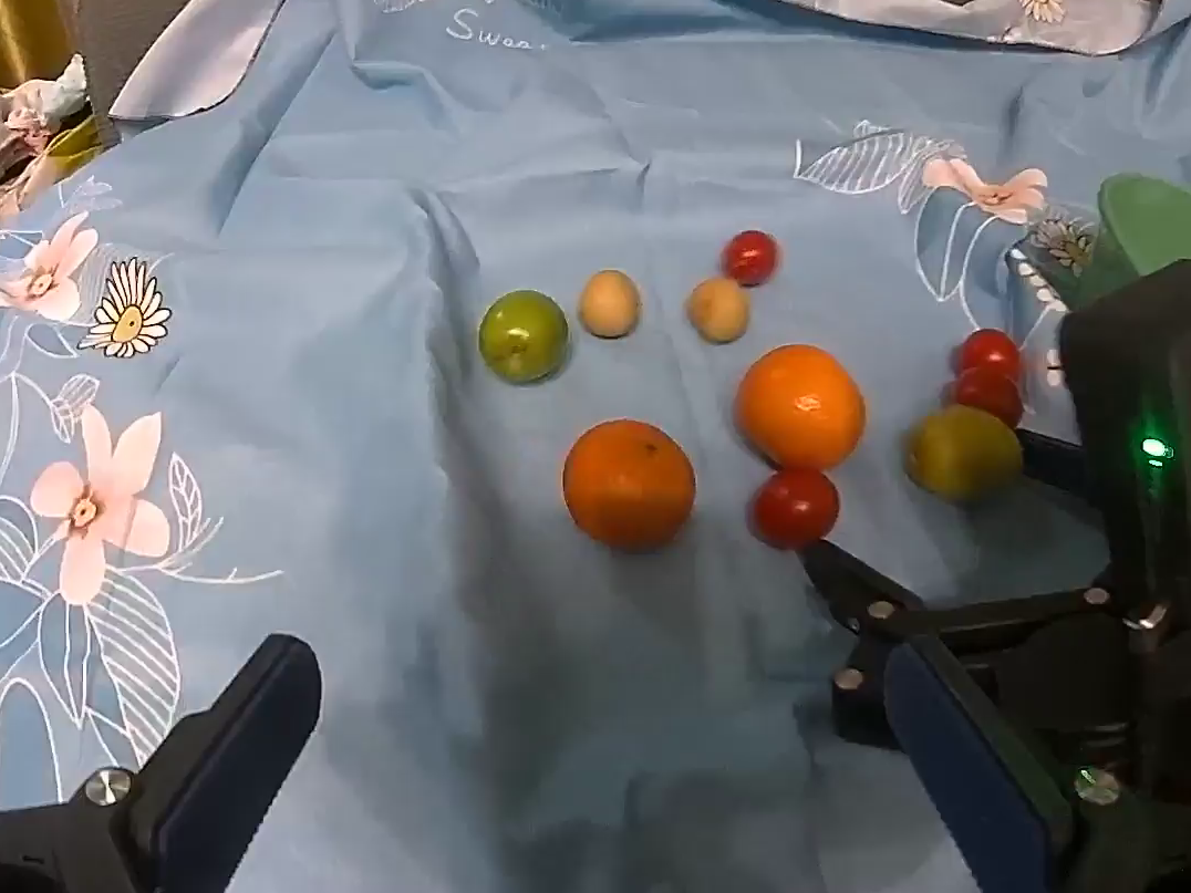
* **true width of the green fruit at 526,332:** 35 mm
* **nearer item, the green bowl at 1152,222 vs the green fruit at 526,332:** the green fruit
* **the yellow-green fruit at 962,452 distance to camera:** 218 mm
